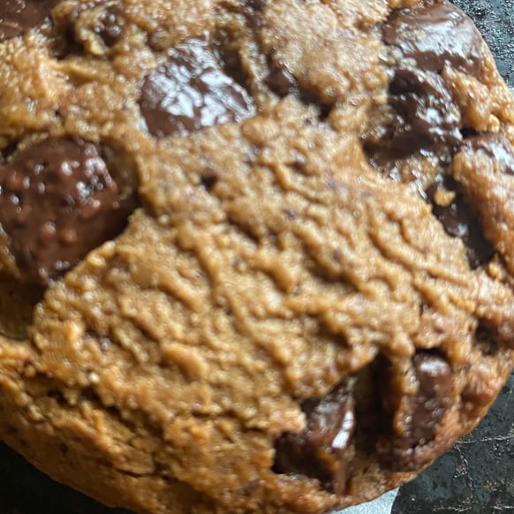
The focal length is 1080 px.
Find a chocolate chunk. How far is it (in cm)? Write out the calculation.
Location: (55, 206)
Endpoints: (37, 280), (71, 139)
Size in pixels = √((71 − 37)² + (280 − 139)²) = 145 px
Real size ≈ 2.0 cm
Distance from the camera = focal length × real size ÷ size in pixels = 1080 × 2.0 ÷ 145 = 14.9 cm
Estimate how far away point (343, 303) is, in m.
0.148
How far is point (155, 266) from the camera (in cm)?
14.7
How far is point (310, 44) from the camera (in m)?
0.156
